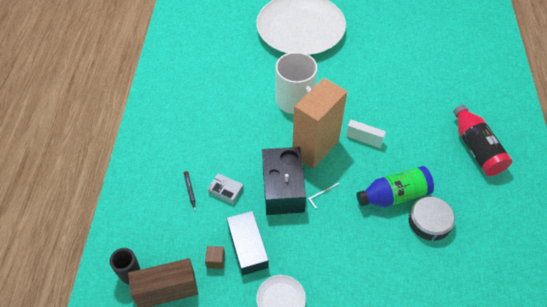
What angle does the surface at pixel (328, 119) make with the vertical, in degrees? 0°
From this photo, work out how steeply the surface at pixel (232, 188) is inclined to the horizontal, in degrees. 0°
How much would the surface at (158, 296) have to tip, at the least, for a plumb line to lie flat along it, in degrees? 0°
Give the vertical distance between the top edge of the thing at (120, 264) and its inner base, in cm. 6.3 cm
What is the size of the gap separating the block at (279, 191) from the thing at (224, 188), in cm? 4.2 cm
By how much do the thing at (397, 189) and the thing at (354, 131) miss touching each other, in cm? 8.9 cm
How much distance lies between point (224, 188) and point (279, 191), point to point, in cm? 12.3 cm
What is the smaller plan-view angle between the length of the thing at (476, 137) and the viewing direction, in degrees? 18°
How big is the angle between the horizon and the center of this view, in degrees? 55°
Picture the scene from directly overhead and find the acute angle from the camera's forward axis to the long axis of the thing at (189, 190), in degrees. 16°
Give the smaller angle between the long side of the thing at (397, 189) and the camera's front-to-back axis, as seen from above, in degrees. 72°
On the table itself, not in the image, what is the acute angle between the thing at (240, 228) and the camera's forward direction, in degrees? 17°
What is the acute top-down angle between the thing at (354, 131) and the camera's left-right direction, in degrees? 24°
